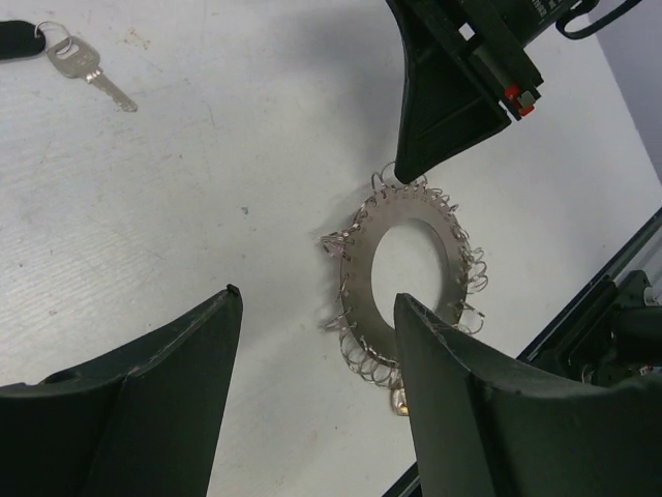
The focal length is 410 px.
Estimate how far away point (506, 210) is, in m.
0.399
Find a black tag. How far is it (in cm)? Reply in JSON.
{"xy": [19, 41], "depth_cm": 22.3}
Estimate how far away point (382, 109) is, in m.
0.345
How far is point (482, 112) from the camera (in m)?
0.239
